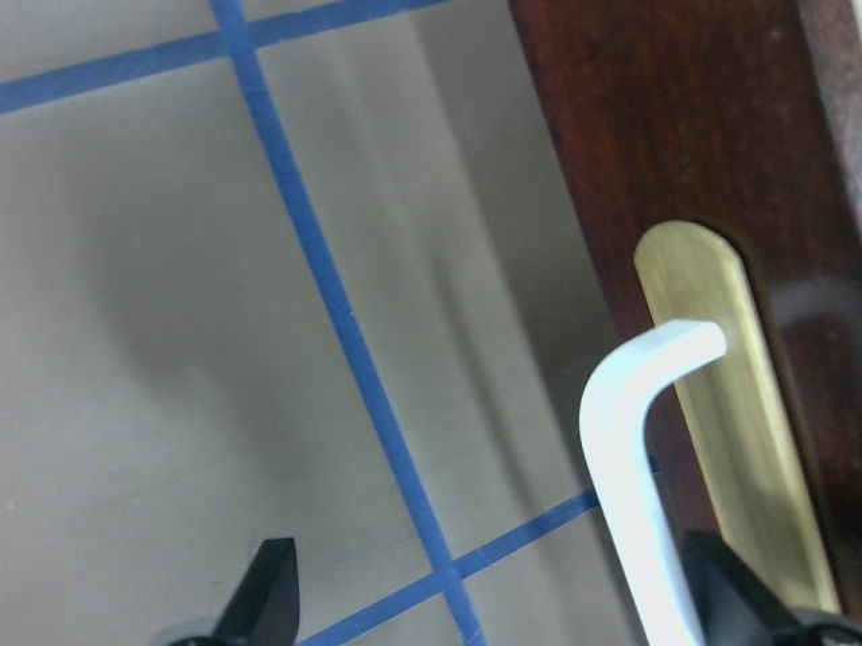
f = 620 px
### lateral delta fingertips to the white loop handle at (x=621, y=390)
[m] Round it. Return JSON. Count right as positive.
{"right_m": 0.03}

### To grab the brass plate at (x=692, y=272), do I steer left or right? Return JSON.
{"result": "right"}

